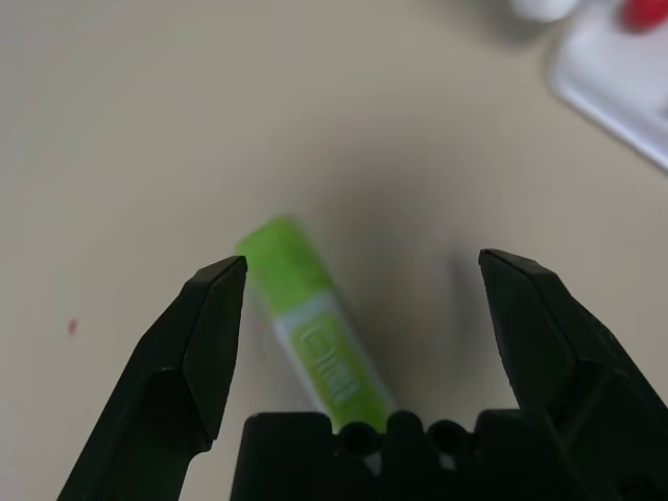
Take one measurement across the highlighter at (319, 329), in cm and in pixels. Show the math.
True span ≈ 2.5 cm
Endpoints: (283, 348), (345, 316)
Span in the image = √((345 - 283)² + (348 - 316)²) = 70 px
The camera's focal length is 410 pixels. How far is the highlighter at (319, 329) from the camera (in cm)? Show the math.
Distance = focal length · true span / span in the image = 410 · 2.5 / 70 = 14.6 cm
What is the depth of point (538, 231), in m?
0.149
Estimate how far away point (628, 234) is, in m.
0.143
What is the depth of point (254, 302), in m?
0.162
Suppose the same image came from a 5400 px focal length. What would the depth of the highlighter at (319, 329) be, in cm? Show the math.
Distance = focal length · true span / span in the image = 5400 · 2.5 / 70 = 192.9 cm
